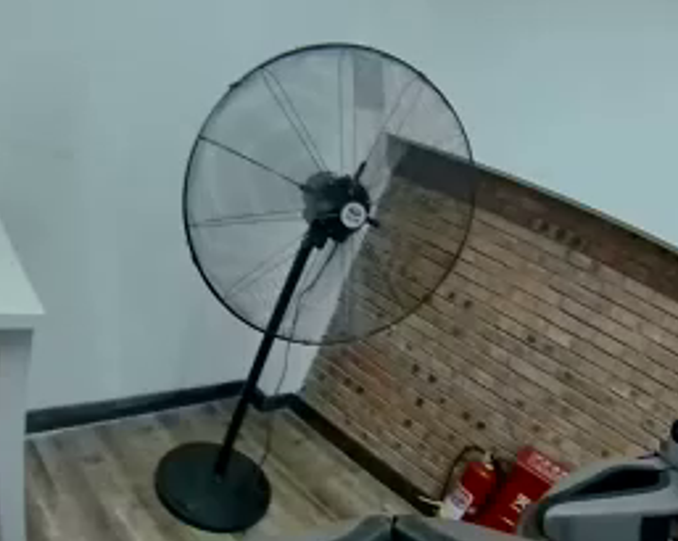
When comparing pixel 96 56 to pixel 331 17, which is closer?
pixel 96 56

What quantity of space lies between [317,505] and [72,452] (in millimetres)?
874

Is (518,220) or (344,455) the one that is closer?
(518,220)

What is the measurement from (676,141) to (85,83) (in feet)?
5.593

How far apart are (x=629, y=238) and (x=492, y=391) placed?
28.61 inches

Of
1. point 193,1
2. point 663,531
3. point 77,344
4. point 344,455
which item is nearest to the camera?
point 663,531

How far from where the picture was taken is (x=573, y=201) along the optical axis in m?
1.201

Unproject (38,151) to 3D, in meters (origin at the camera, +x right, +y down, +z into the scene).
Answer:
(-0.767, -0.320, 0.913)

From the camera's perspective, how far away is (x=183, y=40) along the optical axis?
3.494ft

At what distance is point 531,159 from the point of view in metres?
1.322

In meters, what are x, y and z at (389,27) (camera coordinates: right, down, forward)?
(0.185, -1.015, 1.557)

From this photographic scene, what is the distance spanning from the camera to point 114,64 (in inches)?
38.01

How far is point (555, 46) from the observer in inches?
50.32

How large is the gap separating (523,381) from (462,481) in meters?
0.423

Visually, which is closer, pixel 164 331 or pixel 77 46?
pixel 77 46

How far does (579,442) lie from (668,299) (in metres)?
0.573

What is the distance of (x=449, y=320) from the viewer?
1.472 meters

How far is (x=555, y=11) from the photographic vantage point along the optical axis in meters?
1.280

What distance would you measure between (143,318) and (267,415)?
0.690 metres

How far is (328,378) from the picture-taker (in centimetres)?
177.8

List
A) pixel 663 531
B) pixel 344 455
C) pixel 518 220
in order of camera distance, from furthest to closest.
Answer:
1. pixel 344 455
2. pixel 518 220
3. pixel 663 531

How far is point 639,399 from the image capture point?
1.031 metres

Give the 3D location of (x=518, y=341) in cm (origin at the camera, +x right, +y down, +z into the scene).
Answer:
(63.7, 24.5, 130.6)
